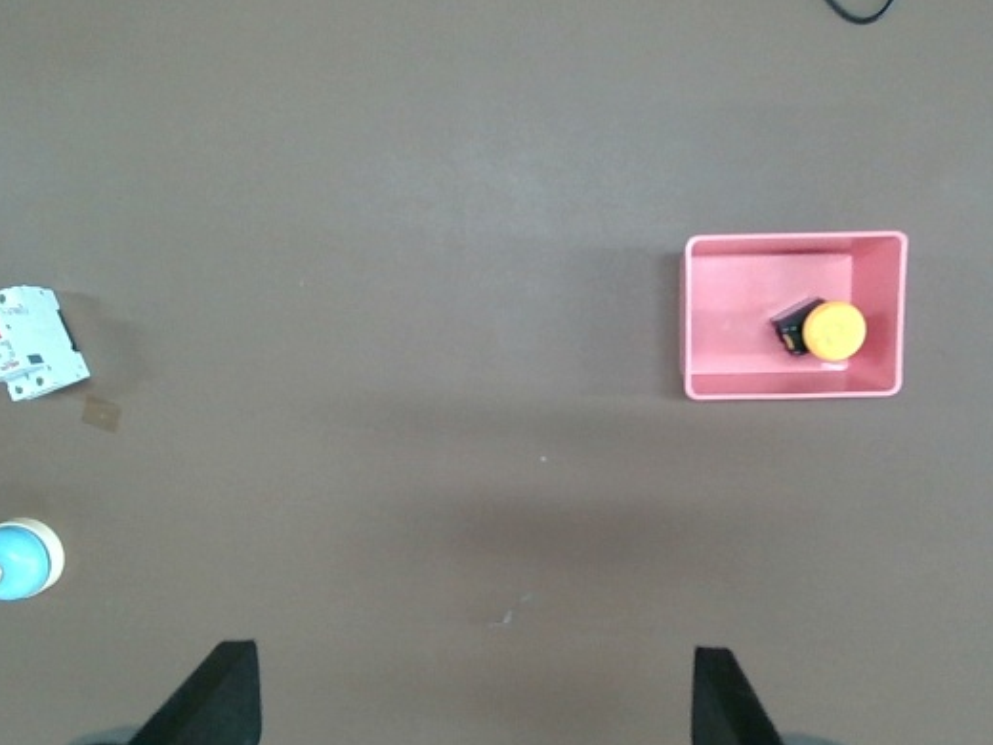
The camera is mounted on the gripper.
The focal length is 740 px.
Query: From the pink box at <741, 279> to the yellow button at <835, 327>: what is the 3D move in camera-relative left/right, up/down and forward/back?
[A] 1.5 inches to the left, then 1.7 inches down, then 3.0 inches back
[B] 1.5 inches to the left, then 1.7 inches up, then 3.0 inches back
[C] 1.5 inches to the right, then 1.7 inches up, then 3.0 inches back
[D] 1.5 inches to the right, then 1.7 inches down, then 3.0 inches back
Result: D
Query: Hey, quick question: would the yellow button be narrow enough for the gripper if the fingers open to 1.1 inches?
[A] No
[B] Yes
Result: A
